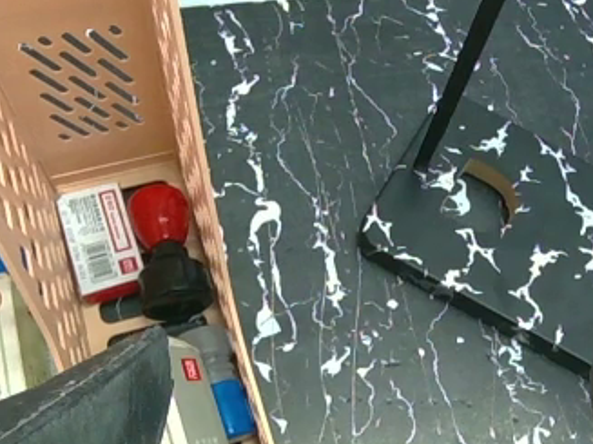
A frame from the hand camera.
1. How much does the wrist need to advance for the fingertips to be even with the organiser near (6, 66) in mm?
About 206 millimeters.
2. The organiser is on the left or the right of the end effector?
Left.
